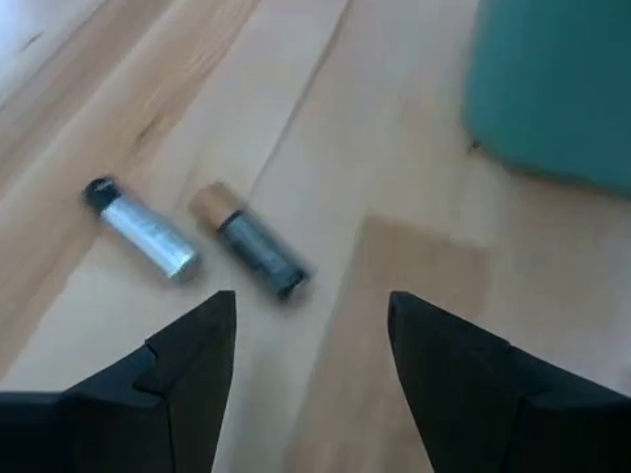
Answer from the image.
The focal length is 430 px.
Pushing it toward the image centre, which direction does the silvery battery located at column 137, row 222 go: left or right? right
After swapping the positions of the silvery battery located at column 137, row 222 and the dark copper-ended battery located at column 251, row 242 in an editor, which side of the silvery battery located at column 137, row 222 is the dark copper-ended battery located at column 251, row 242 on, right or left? left
